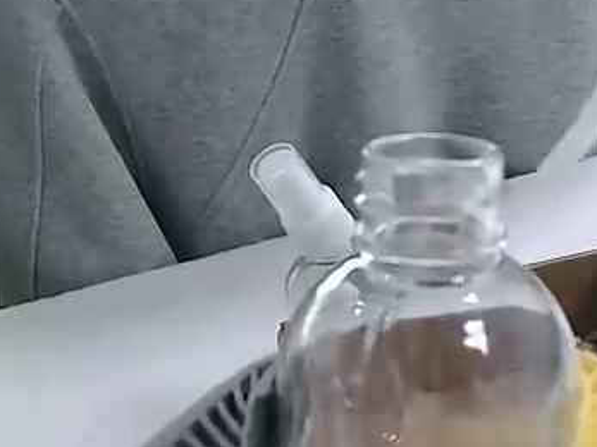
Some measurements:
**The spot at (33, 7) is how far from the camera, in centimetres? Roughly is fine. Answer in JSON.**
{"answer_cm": 46}

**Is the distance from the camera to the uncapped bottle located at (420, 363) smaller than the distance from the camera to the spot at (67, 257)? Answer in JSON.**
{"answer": true}

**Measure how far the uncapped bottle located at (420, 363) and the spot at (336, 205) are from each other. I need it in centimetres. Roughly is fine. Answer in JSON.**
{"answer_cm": 18}

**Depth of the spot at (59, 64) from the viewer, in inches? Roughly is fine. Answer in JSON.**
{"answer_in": 19}

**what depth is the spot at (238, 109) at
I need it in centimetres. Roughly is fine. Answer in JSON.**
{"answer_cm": 49}

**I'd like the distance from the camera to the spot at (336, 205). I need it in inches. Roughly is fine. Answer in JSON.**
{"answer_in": 11}

